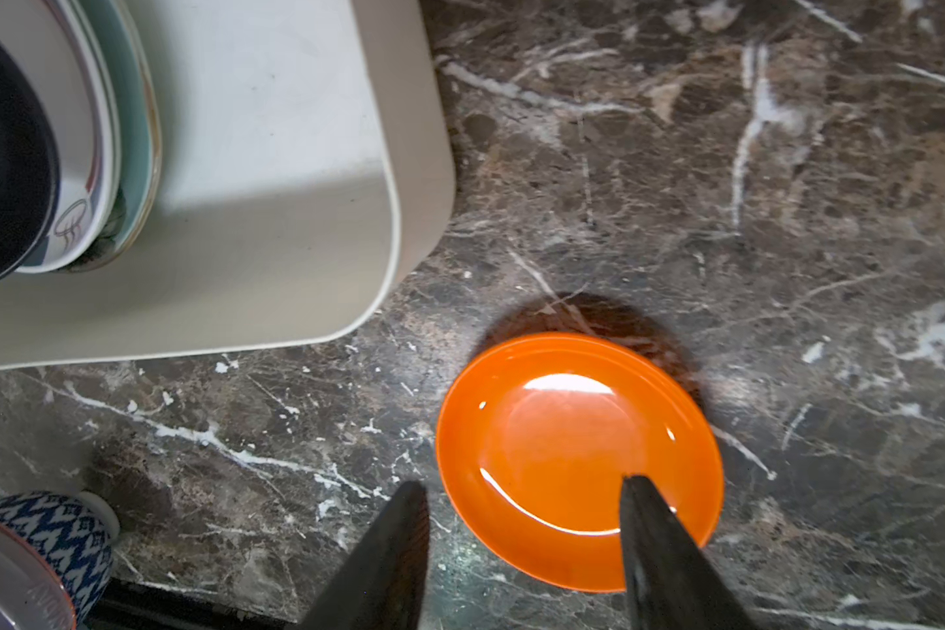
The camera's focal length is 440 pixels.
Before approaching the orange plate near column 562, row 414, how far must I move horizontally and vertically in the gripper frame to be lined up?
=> right: 0.9 inches and down: 3.8 inches
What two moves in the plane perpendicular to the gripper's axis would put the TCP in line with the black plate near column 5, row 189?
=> left: 9.3 inches and up: 0.9 inches
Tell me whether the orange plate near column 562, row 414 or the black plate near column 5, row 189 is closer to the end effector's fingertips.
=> the orange plate
